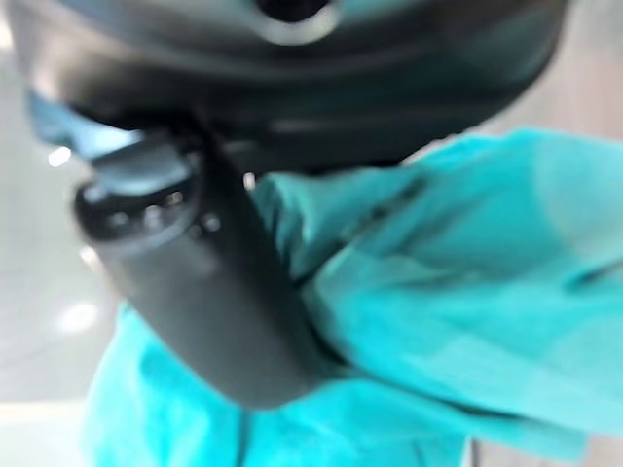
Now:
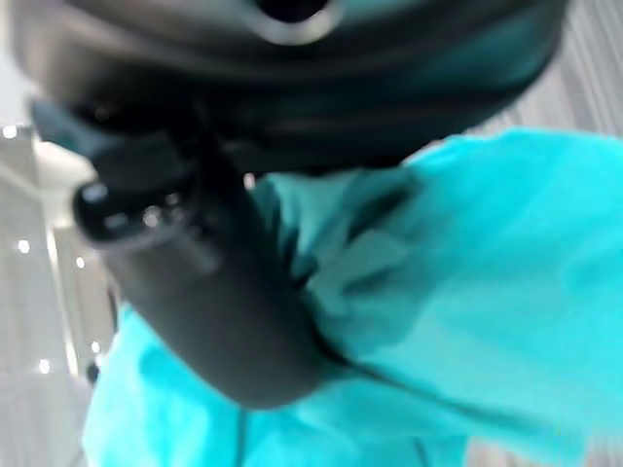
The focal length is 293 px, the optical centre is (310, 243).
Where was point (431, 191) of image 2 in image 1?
moved
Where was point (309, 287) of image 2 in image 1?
moved
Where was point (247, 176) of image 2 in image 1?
moved
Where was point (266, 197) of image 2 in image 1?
moved
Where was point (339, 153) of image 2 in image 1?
on the gripper
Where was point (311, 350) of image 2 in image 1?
on the gripper
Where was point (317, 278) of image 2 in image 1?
moved
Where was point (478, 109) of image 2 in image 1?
on the gripper
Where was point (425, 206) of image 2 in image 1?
moved
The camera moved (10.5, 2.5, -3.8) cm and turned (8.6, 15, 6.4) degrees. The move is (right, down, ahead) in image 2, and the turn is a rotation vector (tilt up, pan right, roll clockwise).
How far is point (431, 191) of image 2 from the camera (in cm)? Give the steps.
Same point in image 1: it moved, so can't triangulate
Depth by eye ≈ 8.4 cm
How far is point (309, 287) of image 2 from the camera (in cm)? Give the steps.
Same point in image 1: it moved, so can't triangulate
Depth by eye ≈ 8.2 cm
